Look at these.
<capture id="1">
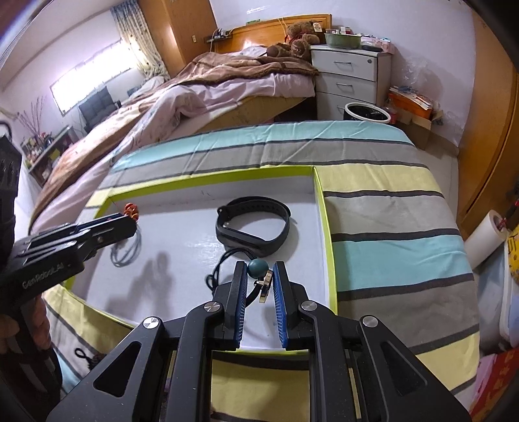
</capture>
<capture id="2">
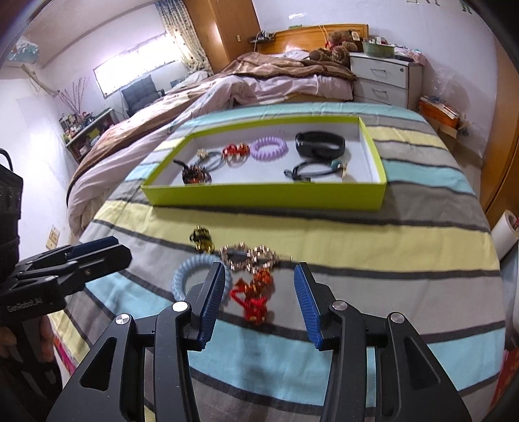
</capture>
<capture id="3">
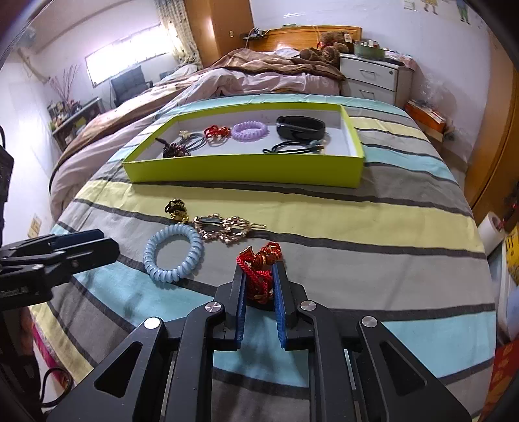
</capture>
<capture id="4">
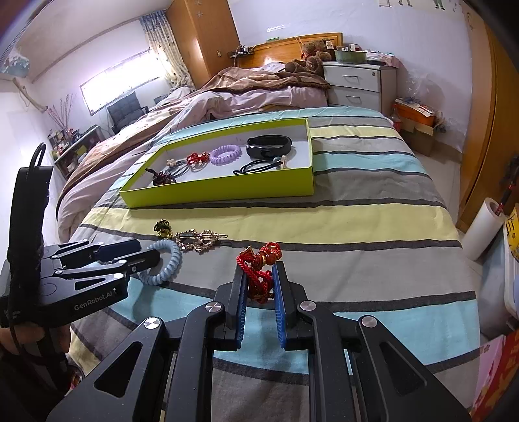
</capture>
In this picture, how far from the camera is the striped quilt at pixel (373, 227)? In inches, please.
6.1 inches
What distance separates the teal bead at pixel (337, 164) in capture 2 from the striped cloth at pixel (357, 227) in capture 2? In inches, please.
3.0 inches
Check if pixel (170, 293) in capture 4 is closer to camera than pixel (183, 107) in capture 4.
Yes
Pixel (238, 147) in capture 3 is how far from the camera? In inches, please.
9.4 inches
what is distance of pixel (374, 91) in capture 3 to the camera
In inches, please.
34.2 inches
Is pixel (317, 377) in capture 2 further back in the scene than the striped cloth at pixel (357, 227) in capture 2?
No
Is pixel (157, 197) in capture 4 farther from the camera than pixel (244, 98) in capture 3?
No
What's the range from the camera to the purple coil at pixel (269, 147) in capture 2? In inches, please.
10.7 inches
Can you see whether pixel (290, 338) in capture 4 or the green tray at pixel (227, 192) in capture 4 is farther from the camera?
The green tray at pixel (227, 192) in capture 4
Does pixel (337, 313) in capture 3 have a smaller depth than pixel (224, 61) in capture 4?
Yes
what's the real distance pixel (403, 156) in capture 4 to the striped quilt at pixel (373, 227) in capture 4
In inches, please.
5.7 inches
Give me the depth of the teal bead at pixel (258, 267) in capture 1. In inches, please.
4.6 inches
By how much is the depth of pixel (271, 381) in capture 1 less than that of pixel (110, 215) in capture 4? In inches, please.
6.8 inches
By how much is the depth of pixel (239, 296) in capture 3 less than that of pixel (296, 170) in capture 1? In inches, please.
3.7 inches
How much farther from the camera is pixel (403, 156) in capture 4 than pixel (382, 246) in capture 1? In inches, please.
2.6 inches
